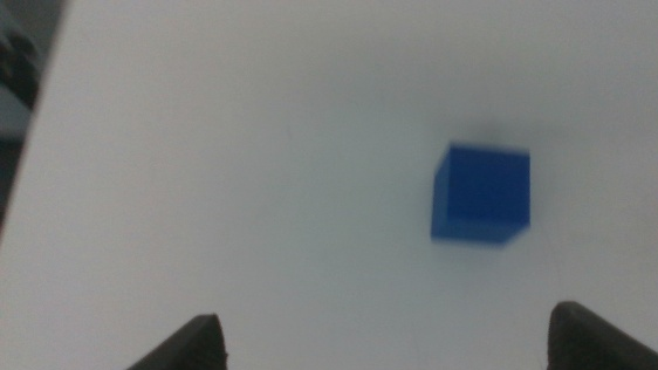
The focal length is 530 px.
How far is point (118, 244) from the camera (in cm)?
33.0
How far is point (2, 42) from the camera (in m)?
0.419
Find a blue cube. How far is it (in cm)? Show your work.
Position in the image: (480, 192)
Edge pixels: (433, 189), (529, 198)
Size in the image = sqrt((529 - 433)^2 + (198 - 189)^2) = 96 px
Actual size: about 6.1 cm
Depth = focal length * actual size / size in the image = 530 * 6.1 / 96 = 33.7 cm
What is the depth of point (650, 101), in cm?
39.9
